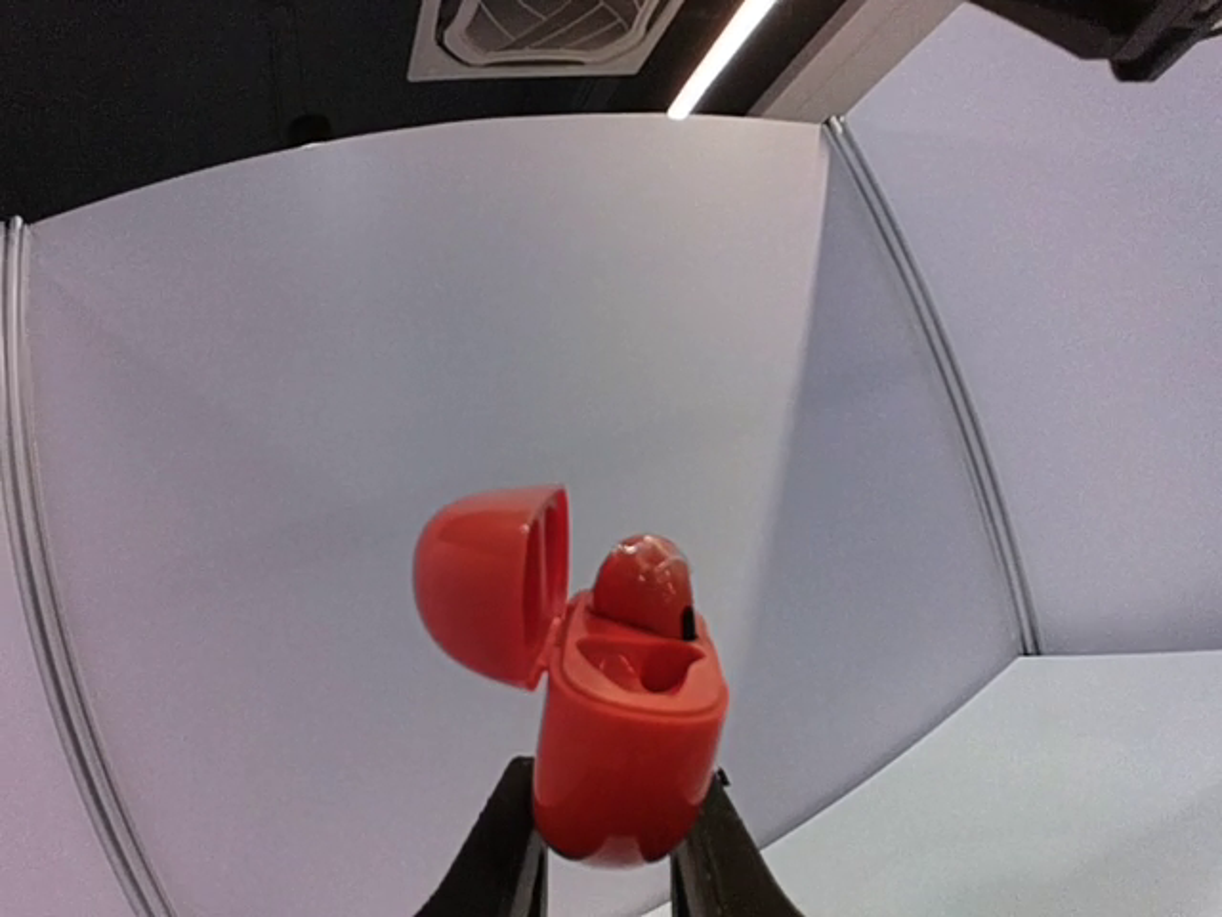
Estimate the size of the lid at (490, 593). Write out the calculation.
True size ≈ 2.6 cm
Edges: (490, 491), (490, 677)
Apparent size = 677 - 491 = 186 px
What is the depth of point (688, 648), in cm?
7.7
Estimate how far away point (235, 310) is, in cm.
58.8
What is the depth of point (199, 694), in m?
0.50
